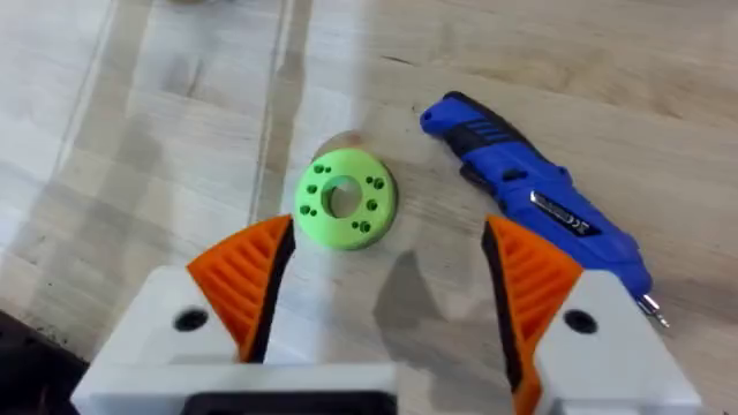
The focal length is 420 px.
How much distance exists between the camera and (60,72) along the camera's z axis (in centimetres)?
52.4

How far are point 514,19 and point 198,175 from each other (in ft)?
1.106

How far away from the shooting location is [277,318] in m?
0.377

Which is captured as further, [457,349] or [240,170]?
[240,170]

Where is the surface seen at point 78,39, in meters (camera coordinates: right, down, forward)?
(-0.369, -0.203, 0.526)

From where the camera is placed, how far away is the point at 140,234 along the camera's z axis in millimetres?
438

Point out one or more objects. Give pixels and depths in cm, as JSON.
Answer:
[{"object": "blue screwdriver", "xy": [525, 189], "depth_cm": 28.7}]

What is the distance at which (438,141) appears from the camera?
0.367 metres

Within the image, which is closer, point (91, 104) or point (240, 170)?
point (240, 170)

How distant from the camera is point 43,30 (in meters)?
0.549

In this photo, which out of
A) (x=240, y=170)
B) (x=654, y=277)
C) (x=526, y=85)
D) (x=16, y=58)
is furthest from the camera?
(x=16, y=58)

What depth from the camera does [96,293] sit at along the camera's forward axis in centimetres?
43.9

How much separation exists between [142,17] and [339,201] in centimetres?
35.6

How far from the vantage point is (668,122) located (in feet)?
1.050

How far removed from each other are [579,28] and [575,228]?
18.9 centimetres

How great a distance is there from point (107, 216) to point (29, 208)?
120 mm

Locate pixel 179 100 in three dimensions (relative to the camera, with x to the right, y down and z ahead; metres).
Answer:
(-0.212, -0.110, 0.459)

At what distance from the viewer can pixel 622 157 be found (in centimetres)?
32.4
